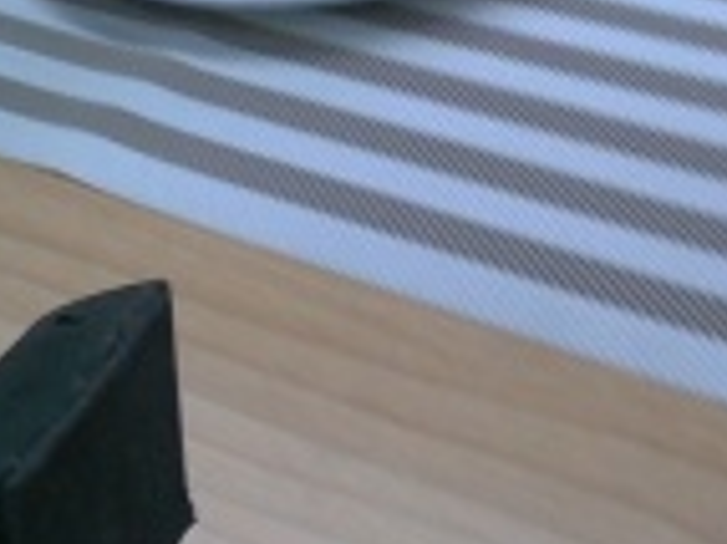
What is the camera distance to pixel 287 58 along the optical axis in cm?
30.2

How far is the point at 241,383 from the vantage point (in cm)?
23.4

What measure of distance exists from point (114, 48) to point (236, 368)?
0.12 meters

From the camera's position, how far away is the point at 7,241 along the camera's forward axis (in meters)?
0.27

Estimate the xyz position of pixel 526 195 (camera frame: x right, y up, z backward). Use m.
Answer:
(0.038, 0.018, -0.257)

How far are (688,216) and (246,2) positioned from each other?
0.13 meters

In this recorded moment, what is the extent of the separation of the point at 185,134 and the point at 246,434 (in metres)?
0.09

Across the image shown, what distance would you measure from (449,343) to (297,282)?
0.04 meters

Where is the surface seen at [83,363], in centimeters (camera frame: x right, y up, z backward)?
(-2.1, -0.7, -8.6)

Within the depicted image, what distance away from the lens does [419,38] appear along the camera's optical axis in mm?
300

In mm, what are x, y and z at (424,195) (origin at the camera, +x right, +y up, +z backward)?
(15, 18, -261)

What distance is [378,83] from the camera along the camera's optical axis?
0.29 m

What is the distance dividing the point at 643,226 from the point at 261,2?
4.59 inches

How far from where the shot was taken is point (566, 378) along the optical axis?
22.3 cm

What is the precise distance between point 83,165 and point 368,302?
8.8 cm

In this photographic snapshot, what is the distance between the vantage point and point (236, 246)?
0.26 metres

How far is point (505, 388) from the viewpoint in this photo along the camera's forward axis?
224 millimetres

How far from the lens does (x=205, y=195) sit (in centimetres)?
27.1
